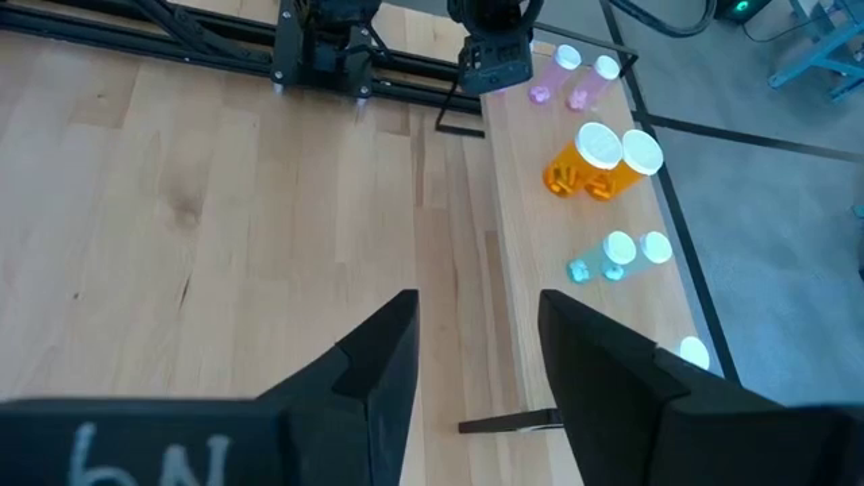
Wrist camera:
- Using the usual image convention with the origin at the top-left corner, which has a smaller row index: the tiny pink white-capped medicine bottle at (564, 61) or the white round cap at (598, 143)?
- the tiny pink white-capped medicine bottle
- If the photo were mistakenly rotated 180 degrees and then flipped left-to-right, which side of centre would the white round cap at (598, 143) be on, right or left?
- right
